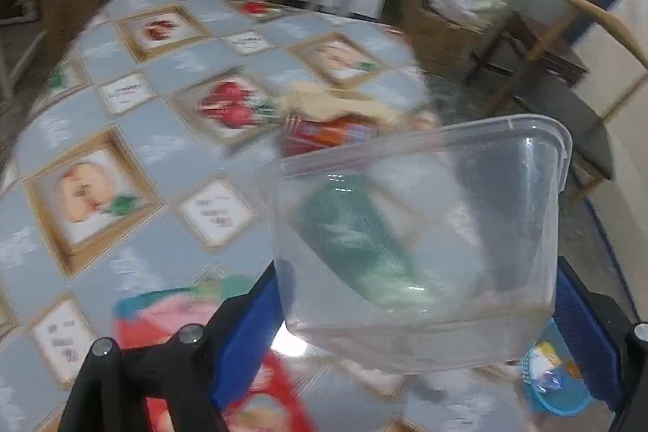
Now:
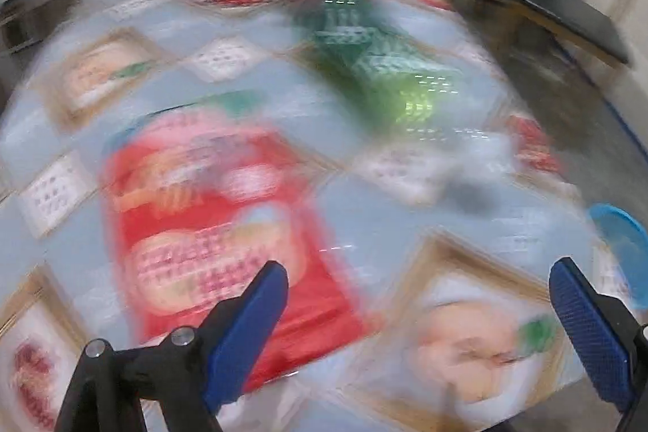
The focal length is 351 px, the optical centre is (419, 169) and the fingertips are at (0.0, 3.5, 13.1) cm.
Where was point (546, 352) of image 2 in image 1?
out of view
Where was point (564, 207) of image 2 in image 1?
[506, 390]
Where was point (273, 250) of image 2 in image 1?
out of view
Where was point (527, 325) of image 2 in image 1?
out of view
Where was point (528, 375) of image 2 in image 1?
out of view
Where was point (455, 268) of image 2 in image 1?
out of view
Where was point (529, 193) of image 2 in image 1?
[478, 382]
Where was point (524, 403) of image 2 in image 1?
out of view
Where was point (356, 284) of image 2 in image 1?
out of view
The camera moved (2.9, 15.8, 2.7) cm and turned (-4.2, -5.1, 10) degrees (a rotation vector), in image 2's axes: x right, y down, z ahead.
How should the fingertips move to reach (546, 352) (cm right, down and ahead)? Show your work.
Same point in image 1: out of view, so can't triangulate
Estimated depth ≈ 20.3 cm
Right of the camera ≈ 8.5 cm
Down from the camera ≈ 12.3 cm
Offset = (right, down, depth) - fingertips = (8.5, 12.3, 20.3) - (0.0, 3.5, 13.1) = (8.5, 8.8, 7.2) cm
Would the fingertips close on that exact spot? no
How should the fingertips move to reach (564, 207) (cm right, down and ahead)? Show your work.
Same point in image 1: (506, 390)
Lens distortion: too large to triangulate
Estimated depth ≈ 28.5 cm
Right of the camera ≈ 12.6 cm
Down from the camera ≈ 3.3 cm
Offset = (right, down, depth) - fingertips = (12.6, 3.3, 28.5) - (0.0, 3.5, 13.1) = (12.6, -0.2, 15.4) cm
Would the fingertips close on that exact spot? no
